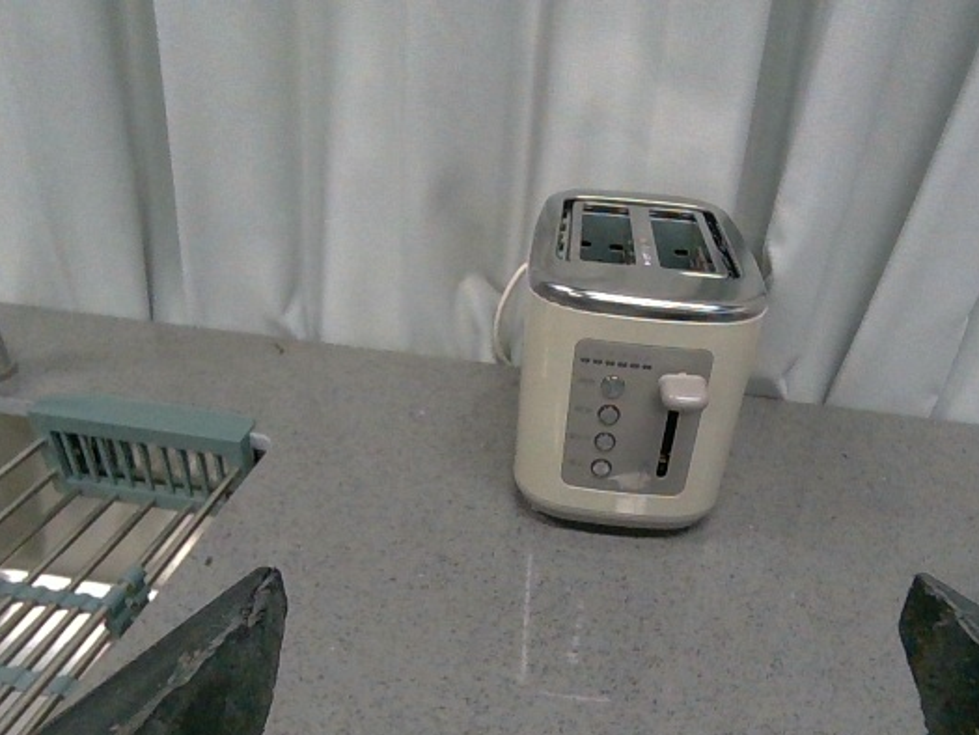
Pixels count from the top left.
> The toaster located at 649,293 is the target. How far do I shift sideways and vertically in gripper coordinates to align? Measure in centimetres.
right by 6.8 centimetres; down by 6.8 centimetres
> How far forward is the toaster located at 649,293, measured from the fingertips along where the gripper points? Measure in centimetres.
35.0 centimetres
